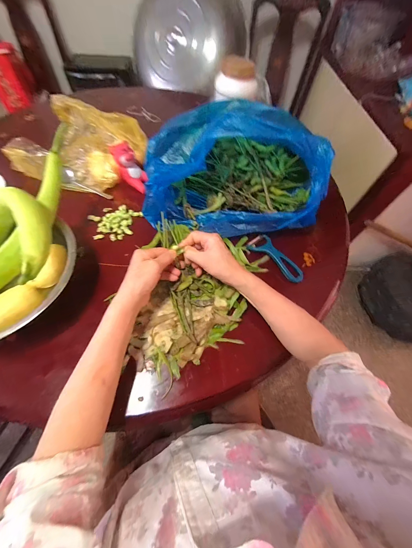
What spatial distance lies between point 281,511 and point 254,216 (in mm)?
460

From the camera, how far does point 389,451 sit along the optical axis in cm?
21.6

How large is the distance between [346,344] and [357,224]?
0.684 meters

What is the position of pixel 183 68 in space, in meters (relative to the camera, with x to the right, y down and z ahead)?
(-0.116, -1.084, 1.127)

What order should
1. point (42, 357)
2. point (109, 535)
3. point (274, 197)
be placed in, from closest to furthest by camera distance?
point (109, 535) < point (42, 357) < point (274, 197)

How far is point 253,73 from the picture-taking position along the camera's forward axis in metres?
0.678

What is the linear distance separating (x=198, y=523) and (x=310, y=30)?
74.64 inches

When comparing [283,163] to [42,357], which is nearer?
[42,357]

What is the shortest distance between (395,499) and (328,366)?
17.0 centimetres

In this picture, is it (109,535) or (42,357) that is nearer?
(109,535)

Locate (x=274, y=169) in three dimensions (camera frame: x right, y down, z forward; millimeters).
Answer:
(160, -247, 503)

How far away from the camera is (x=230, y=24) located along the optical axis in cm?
104.0

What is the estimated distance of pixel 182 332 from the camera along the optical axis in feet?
1.255

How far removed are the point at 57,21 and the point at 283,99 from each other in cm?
138.5

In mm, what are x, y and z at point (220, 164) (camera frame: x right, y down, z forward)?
(37, -276, 540)

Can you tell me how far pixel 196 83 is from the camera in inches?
45.94

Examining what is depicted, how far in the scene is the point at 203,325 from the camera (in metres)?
0.386

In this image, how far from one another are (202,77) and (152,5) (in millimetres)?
443

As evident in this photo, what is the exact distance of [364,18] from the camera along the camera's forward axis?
979mm

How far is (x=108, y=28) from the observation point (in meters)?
1.268

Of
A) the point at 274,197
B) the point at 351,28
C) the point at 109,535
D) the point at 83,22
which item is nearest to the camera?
the point at 109,535

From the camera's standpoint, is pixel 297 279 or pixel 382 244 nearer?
pixel 297 279

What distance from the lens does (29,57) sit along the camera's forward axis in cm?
130.2
